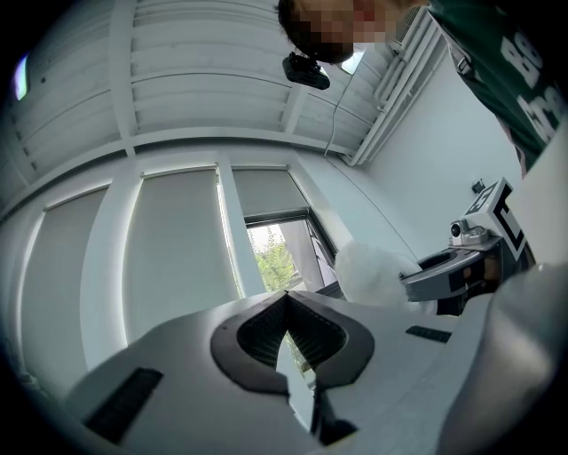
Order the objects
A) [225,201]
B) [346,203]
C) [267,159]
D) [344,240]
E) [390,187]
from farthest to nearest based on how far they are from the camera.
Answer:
[390,187] → [267,159] → [346,203] → [344,240] → [225,201]

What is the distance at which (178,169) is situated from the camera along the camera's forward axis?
1023mm

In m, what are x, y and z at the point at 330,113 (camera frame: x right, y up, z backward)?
(0.607, 1.512, -1.405)

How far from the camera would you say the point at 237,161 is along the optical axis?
1283 mm

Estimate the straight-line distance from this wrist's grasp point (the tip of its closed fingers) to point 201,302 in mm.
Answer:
772

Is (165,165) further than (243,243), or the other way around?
(165,165)

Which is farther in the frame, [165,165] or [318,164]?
[318,164]

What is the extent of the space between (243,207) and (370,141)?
2.259 m

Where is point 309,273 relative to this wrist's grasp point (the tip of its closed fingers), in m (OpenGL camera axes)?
(0.269, -0.463, -1.338)

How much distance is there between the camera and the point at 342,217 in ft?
3.527

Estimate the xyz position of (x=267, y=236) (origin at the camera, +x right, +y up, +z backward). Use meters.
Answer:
(-0.155, -0.086, -1.199)

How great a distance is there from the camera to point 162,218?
78.3 cm

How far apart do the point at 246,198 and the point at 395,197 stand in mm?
2218

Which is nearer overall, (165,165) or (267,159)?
(165,165)

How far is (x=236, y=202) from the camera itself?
0.845 m

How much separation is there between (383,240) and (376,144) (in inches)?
71.28

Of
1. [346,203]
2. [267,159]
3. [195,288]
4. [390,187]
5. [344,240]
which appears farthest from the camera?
[390,187]

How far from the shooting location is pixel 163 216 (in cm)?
79.2

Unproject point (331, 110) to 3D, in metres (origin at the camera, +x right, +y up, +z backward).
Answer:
(0.612, 1.529, -1.370)

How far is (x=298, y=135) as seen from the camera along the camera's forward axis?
4.619 ft

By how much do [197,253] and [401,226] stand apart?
218.9 centimetres

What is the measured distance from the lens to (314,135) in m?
1.622

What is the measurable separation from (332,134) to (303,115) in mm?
517

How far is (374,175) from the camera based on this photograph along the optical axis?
2.005 metres

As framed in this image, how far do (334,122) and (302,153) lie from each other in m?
0.677

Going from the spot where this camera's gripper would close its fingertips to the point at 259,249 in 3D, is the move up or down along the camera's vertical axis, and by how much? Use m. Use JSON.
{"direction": "down", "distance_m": 0.131}

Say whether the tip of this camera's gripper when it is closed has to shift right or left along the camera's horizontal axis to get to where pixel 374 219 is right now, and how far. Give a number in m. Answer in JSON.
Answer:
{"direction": "right", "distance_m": 0.938}
